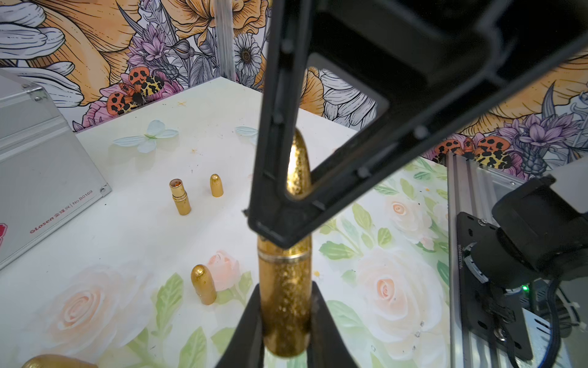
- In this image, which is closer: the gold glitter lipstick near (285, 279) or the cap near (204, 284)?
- The gold glitter lipstick.
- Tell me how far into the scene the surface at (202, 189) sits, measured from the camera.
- About 36.9 cm.
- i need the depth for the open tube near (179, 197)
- About 30.4 cm.
